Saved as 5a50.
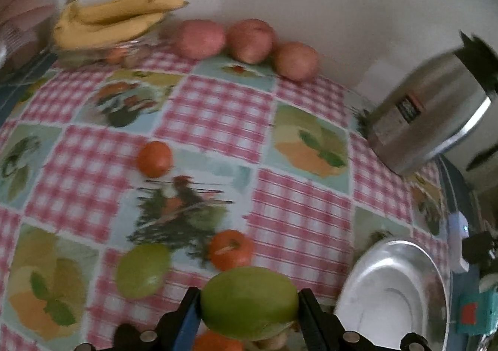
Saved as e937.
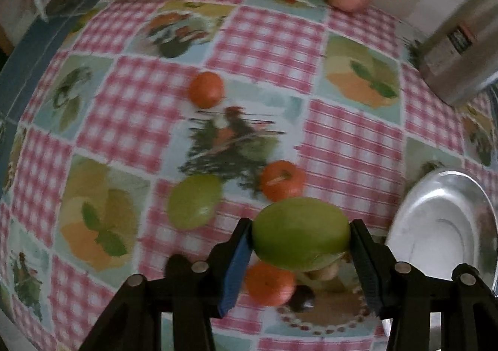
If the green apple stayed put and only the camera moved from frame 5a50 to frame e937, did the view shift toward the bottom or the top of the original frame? The bottom.
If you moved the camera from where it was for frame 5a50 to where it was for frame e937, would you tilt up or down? Down.
